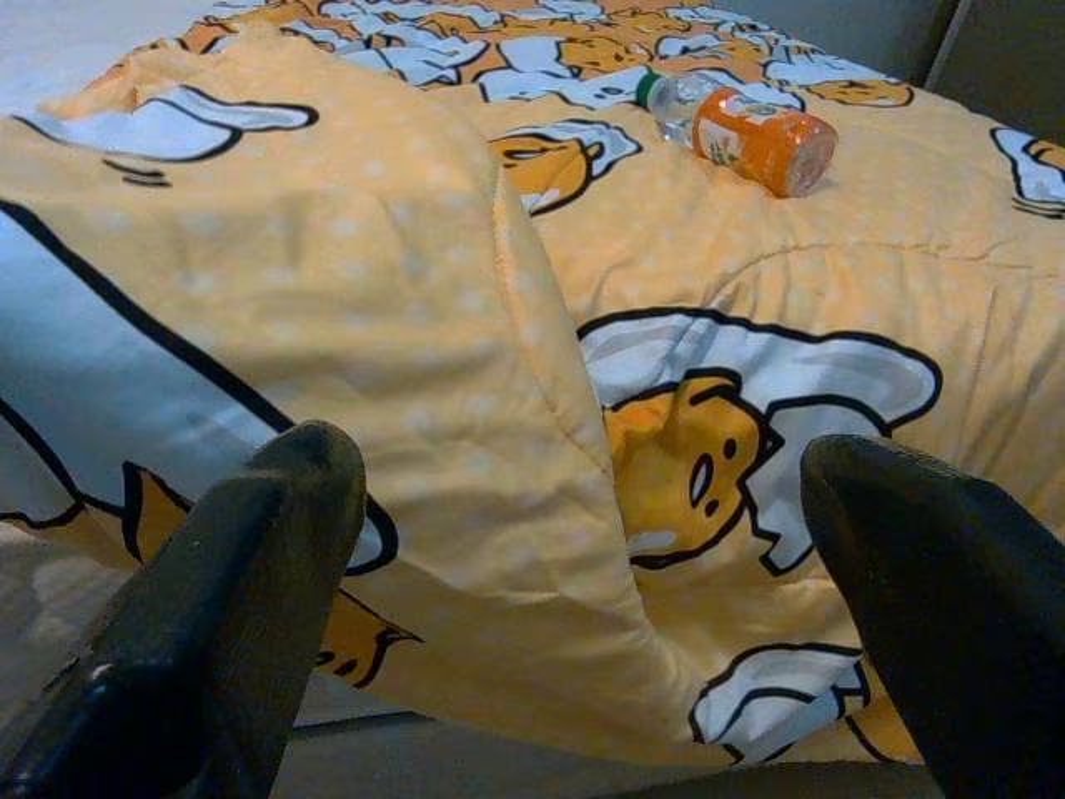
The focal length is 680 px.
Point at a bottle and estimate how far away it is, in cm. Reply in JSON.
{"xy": [777, 145], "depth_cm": 46.4}
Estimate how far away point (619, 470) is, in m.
0.361
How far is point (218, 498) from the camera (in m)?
0.075
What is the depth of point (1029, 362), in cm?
41.2
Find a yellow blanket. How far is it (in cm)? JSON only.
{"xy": [260, 233], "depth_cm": 25.7}
